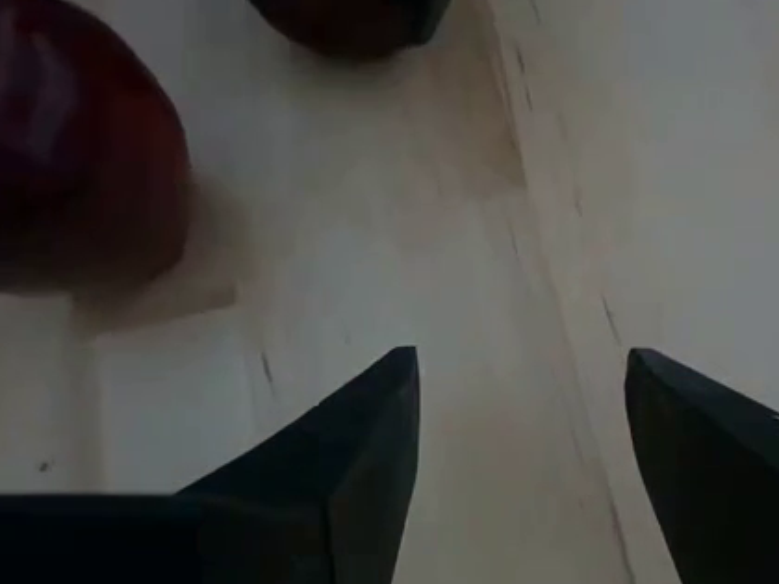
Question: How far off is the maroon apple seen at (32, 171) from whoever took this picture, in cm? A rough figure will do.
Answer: 11

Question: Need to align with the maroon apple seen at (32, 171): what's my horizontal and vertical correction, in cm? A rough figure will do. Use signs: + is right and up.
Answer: -10, +3

